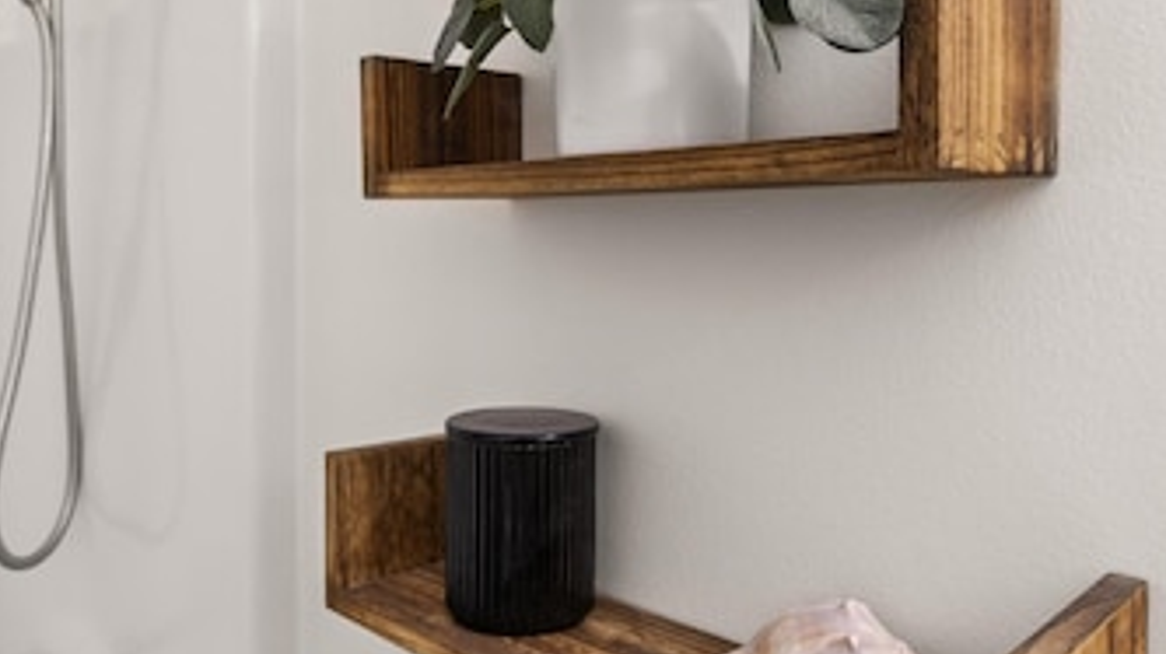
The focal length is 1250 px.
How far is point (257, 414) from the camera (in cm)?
95.5
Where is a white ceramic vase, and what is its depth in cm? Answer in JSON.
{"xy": [649, 50], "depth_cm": 59.0}
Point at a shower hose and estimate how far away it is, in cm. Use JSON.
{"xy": [40, 236], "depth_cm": 108.0}
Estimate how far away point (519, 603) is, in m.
0.67
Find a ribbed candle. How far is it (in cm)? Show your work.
Position in the image: (519, 519)
Edges: (516, 634), (526, 407)
Size in pixels = sqrt((526 - 516)^2 + (634 - 407)^2) = 227 px
Physical size: about 12.3 cm
Depth = focal length * physical size / size in pixels = 1250 * 12.3 / 227 = 67.7 cm
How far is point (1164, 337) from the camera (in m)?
0.53
